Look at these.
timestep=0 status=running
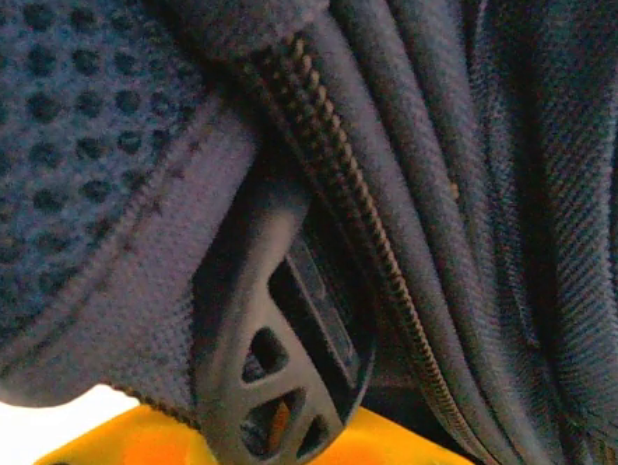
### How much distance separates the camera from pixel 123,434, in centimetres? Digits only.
7.0

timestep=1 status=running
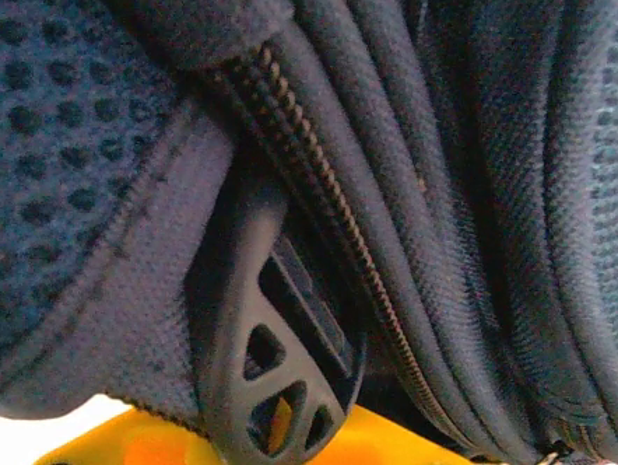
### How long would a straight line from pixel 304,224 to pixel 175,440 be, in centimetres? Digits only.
3.3

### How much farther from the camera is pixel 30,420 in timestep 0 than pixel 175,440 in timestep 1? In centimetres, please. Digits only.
7.6

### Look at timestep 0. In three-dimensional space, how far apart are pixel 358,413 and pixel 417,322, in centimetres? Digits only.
1.5

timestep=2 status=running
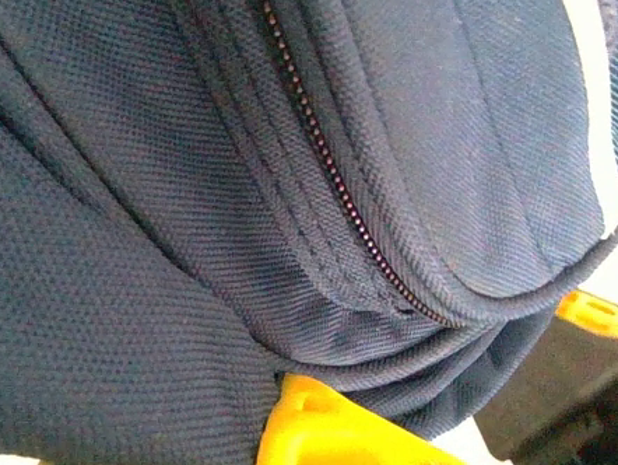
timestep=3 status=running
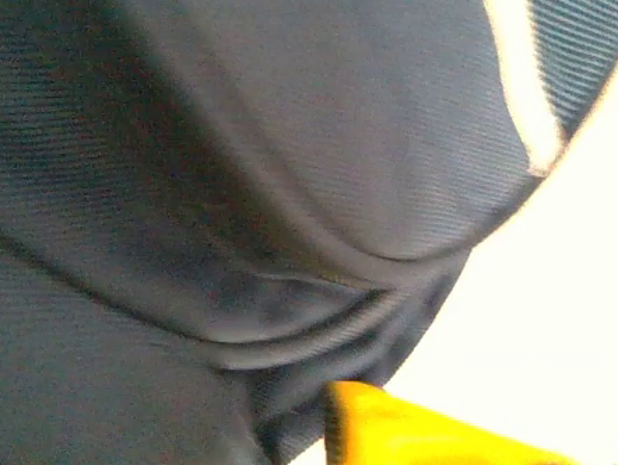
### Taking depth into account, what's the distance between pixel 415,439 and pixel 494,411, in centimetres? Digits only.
46.1

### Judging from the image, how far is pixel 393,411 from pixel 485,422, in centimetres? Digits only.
45.4

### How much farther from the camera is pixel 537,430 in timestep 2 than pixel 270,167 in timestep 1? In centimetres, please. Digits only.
12.8

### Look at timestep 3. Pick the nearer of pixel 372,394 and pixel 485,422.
pixel 372,394

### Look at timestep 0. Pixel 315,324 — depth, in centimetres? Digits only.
6.5

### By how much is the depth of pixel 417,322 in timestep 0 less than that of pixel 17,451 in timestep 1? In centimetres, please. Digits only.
8.9

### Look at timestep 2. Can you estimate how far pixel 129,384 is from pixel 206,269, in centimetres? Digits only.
2.6

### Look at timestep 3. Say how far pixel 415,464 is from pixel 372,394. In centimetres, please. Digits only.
1.2

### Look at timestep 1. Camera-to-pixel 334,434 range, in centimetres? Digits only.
6.9

